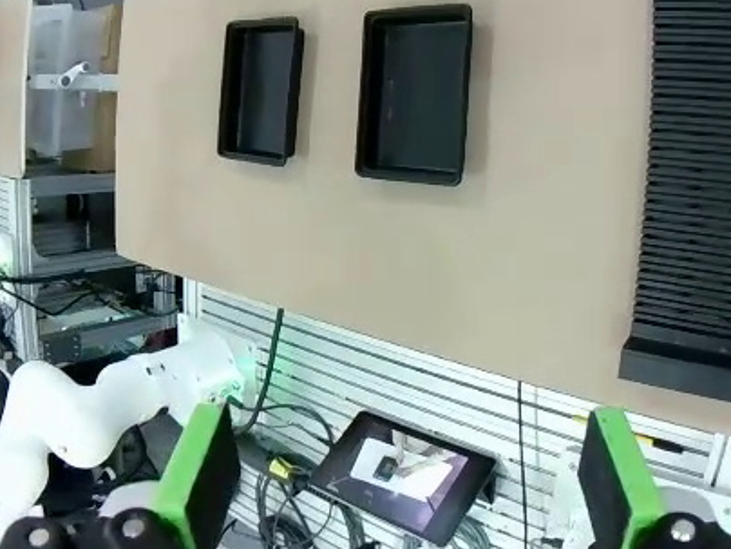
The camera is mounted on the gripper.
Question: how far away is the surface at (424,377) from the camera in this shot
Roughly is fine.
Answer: I'd say 37in.

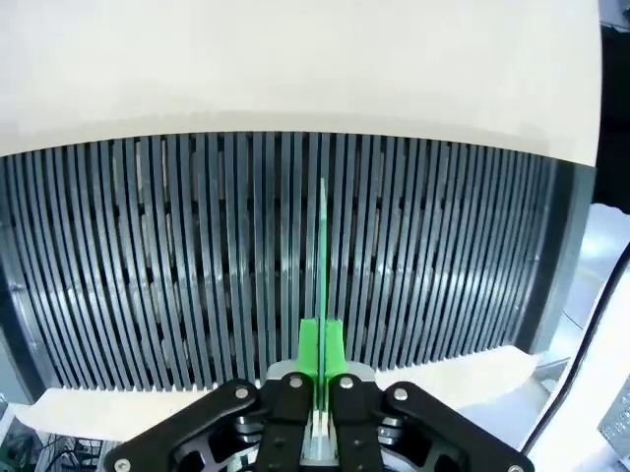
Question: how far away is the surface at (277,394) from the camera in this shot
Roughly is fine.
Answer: I'd say 4in.

